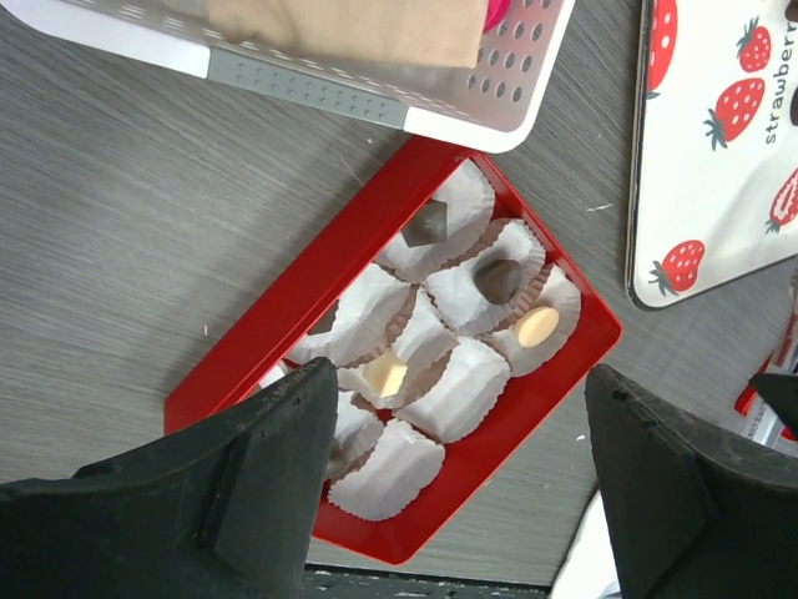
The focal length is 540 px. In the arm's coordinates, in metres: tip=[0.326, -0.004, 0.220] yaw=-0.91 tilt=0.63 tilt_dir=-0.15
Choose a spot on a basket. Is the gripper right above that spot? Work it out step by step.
Basket: pixel (415, 105)
Going straight down, the gripper lands at: (301, 196)
Gap right in the picture ≈ 0.042 m
Gap up in the picture ≈ 0.055 m
Picture right, in the arm's axes = (cos(yaw), sin(yaw)) = (cos(-0.91), sin(-0.91)) = (0.614, -0.790)
Picture up, in the arm's axes = (-sin(yaw), cos(yaw)) = (0.790, 0.614)
Move = gap right * picture right + gap up * picture up = 0.042 * (0.614, -0.790) + 0.055 * (0.790, 0.614) = (0.069, 0.001) m
Goal = tip + move = (0.326, -0.004) + (0.069, 0.001) = (0.395, -0.003) m
Distance to move = sqrt(0.069^2 + 0.001^2) = 0.069 m
Lined up (within 0.02 m)? 0.069 >= 0.02, so no
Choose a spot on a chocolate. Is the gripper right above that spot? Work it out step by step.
Chocolate: pixel (496, 280)
Going straight down, the gripper lands at: (301, 196)
Gap right in the picture ≈ 0.122 m
Gap up in the picture ≈ -0.071 m
Picture right, in the arm's axes = (cos(yaw), sin(yaw)) = (cos(-0.91), sin(-0.91)) = (0.614, -0.790)
Picture up, in the arm's axes = (-sin(yaw), cos(yaw)) = (0.790, 0.614)
Move = gap right * picture right + gap up * picture up = 0.122 * (0.614, -0.790) + (-0.071) * (0.790, 0.614) = (0.019, -0.140) m
Goal = tip + move = (0.326, -0.004) + (0.019, -0.140) = (0.345, -0.144) m
Distance to move = sqrt(0.019^2 + (-0.140)^2) = 0.141 m
Lined up (within 0.02 m)? 0.141 >= 0.02, so no
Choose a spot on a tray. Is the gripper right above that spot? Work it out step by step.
Tray: pixel (735, 181)
Going straight down, the gripper lands at: (301, 196)
Gap right in the picture ≈ 0.366 m
Gap up in the picture ≈ -0.030 m, after correcting for the viewing angle (in raw pixels, the point is above the landing spot)
Picture right, in the arm's axes = (cos(yaw), sin(yaw)) = (cos(-0.91), sin(-0.91)) = (0.614, -0.790)
Picture up, in the arm's axes = (-sin(yaw), cos(yaw)) = (0.790, 0.614)
Move = gap right * picture right + gap up * picture up = 0.366 * (0.614, -0.790) + (-0.030) * (0.790, 0.614) = (0.201, -0.308) m
Goal = tip + move = (0.326, -0.004) + (0.201, -0.308) = (0.527, -0.312) m
Distance to move = sqrt(0.201^2 + (-0.308)^2) = 0.368 m
Lined up (within 0.02 m)? 0.368 >= 0.02, so no
